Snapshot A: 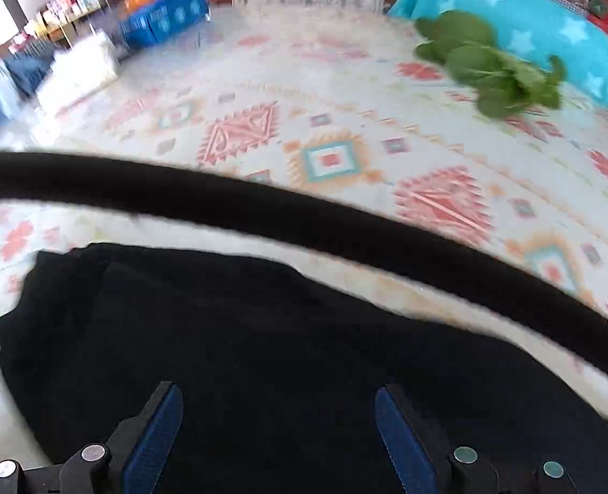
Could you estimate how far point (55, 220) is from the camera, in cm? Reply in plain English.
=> I'd estimate 25.3 cm.
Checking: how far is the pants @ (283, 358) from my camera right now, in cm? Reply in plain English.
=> That's 15.9 cm.
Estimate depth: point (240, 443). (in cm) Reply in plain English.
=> Somewhere near 13.9 cm.
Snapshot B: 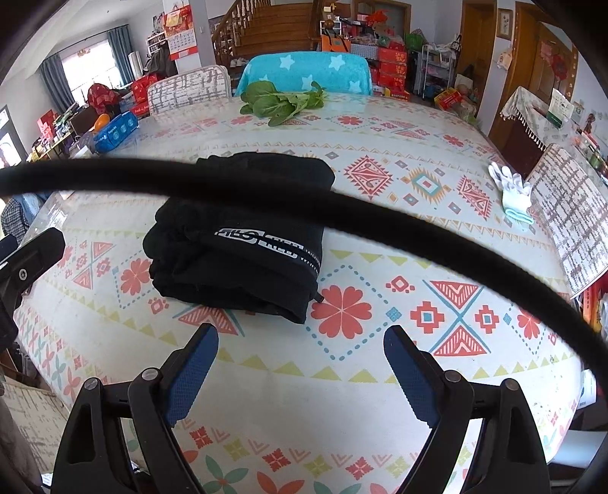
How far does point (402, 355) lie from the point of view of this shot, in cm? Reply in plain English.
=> Roughly 8.9 cm from the viewpoint.
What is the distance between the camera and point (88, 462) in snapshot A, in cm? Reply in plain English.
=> About 5.1 cm from the camera.
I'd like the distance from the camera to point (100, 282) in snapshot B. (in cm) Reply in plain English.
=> The depth is 23.8 cm.
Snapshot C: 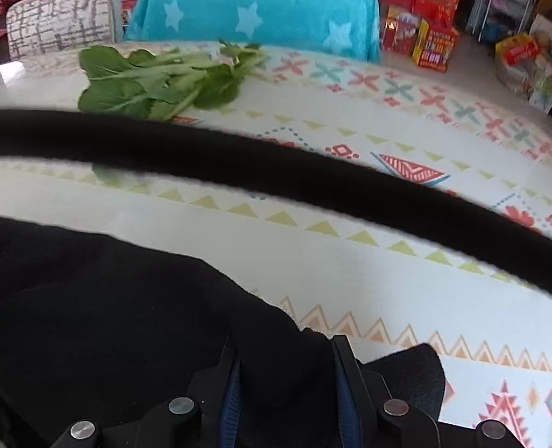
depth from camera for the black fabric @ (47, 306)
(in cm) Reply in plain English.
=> Its depth is about 13.5 cm.
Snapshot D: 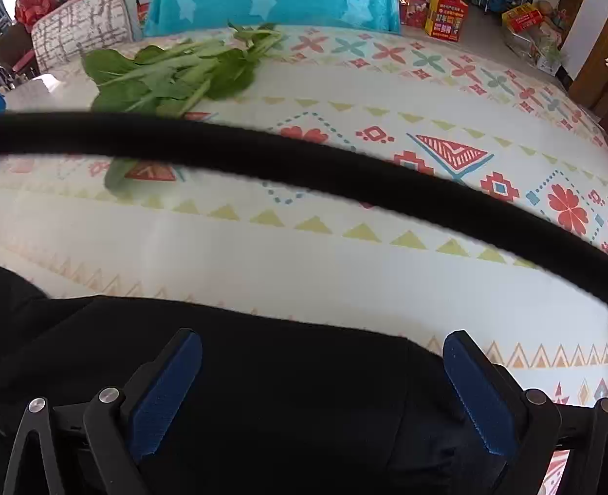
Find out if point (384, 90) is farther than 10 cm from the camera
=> yes
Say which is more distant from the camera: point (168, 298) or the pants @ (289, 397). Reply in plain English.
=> Farther: point (168, 298)
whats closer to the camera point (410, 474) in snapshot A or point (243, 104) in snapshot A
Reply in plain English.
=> Point (410, 474) in snapshot A is closest.
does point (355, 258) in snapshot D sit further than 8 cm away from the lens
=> yes
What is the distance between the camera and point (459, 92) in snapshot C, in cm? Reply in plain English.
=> Estimated at 41.6 cm.
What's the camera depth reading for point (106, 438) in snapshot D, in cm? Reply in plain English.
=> 4.8 cm, roughly.
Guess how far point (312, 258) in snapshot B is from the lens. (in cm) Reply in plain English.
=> That's 17.9 cm.
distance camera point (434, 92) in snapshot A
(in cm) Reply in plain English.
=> 31.2 cm, roughly.
